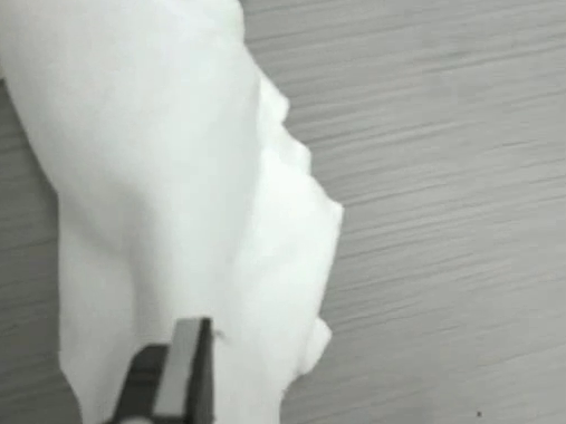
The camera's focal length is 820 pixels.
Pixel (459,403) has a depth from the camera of 0.32 meters.
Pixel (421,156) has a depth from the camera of 0.30 meters.
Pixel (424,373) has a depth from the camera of 0.32 meters.
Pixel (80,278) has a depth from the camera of 0.22 meters.
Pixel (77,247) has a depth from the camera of 0.22 meters.
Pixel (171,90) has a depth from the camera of 0.20 meters.
